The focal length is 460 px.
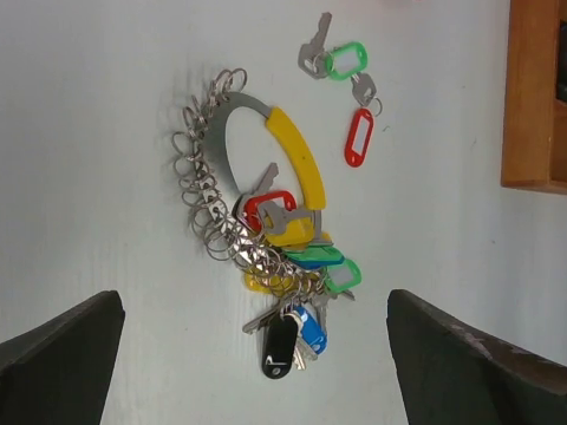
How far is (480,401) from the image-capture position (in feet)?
0.283

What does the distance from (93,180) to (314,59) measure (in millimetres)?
184

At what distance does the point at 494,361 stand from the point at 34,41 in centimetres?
24.6

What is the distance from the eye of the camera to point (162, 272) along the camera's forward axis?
273 mm

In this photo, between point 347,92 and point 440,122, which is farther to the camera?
point 440,122

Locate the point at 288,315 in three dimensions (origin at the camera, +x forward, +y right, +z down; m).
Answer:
(0.323, 0.004, 0.073)

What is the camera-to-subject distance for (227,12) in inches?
11.82

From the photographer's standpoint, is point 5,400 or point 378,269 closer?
point 5,400

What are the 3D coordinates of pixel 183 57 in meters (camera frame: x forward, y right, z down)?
(0.281, -0.061, -0.094)

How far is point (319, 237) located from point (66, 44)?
0.672ft

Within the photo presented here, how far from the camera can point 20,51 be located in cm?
22.5

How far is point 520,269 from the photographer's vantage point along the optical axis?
555 millimetres

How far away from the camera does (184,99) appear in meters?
0.282

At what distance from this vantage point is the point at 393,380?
412 millimetres

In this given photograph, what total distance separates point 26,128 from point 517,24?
0.500 metres

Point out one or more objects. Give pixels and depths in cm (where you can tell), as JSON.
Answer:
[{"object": "green tag", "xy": [346, 59], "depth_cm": 36.4}, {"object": "black fob", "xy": [279, 347], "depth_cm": 32.0}, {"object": "loaded keyring", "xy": [293, 158]}]

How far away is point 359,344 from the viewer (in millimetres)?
383

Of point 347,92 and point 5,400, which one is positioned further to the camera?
point 347,92
